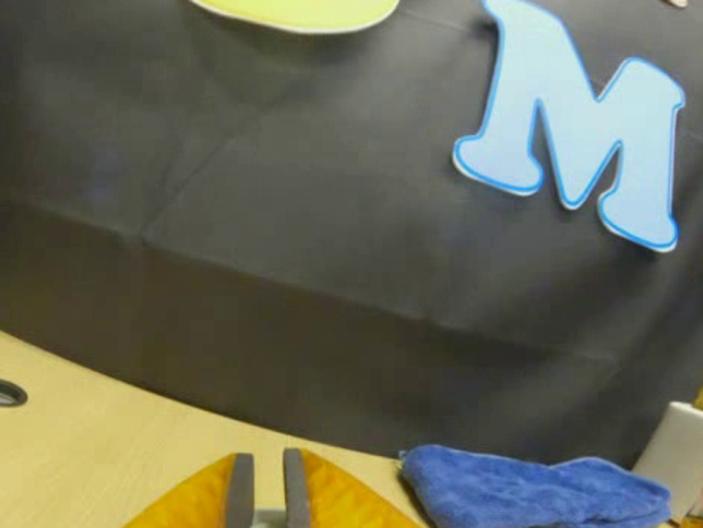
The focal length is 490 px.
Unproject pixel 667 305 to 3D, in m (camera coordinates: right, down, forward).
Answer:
(0.482, 0.072, 0.606)

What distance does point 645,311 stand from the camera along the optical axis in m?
0.60

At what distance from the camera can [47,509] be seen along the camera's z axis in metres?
0.22

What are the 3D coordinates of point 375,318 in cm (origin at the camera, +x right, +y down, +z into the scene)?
(2.8, 6.9, 52.9)

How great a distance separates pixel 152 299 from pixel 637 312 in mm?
638

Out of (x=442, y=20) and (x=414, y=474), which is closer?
(x=414, y=474)

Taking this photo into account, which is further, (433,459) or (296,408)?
(296,408)

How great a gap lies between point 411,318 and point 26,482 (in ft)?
1.39

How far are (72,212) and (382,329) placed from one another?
375mm

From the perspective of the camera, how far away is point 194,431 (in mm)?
445

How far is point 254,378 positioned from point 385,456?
0.659 ft

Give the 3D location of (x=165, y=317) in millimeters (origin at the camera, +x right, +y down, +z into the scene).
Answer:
(-201, 68, 490)

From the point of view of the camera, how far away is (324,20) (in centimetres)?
49.0

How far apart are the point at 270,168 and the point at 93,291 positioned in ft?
0.82

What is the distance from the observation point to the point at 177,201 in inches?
18.88

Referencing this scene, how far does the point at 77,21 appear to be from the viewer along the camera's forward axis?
1.404 feet

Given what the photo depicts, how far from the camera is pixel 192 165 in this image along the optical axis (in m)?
0.48

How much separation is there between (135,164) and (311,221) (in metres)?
0.20

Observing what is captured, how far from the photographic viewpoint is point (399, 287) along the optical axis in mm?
532

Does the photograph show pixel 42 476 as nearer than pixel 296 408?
Yes

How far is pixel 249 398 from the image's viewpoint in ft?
1.69

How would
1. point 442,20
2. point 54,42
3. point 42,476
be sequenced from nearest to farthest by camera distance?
1. point 42,476
2. point 54,42
3. point 442,20

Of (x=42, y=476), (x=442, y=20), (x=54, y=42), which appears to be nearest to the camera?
(x=42, y=476)
